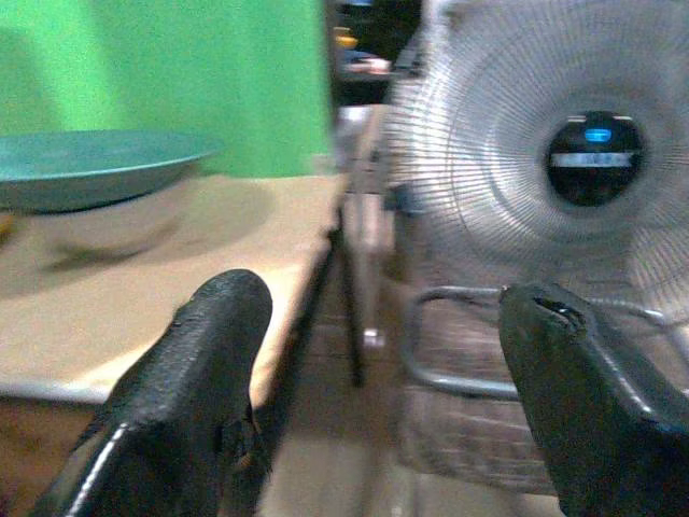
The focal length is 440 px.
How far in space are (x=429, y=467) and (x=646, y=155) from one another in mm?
452

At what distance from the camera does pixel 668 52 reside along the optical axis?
41.1 cm

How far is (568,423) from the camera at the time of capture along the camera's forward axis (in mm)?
72

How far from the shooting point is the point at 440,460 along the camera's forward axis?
0.57m

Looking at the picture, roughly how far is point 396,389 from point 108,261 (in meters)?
0.40

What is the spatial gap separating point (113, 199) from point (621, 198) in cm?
47.8

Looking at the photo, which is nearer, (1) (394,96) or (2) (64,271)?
(2) (64,271)

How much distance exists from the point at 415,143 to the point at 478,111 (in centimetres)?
7.7

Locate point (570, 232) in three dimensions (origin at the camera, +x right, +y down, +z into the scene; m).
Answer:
(0.248, -0.029, 0.492)

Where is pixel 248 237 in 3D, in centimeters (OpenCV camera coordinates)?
(-9.1, -1.9, 40.0)

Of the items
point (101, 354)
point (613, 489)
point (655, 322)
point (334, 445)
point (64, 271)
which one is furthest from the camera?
point (334, 445)

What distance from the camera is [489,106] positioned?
465 mm

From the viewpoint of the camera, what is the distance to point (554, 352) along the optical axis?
75 millimetres

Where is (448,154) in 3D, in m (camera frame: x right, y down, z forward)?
(0.113, -0.116, 0.496)

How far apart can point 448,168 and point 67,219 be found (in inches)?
14.73

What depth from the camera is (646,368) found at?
0.209ft

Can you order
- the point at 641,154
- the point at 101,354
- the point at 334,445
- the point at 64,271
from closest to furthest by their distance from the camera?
the point at 101,354 → the point at 64,271 → the point at 641,154 → the point at 334,445

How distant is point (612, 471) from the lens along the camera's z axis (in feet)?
0.21

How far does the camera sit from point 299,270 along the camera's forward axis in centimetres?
34.9

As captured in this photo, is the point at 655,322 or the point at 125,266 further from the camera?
the point at 655,322

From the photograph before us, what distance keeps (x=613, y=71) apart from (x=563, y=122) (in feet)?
0.20

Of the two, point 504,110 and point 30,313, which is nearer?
point 30,313

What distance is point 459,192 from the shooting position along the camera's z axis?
20.06 inches
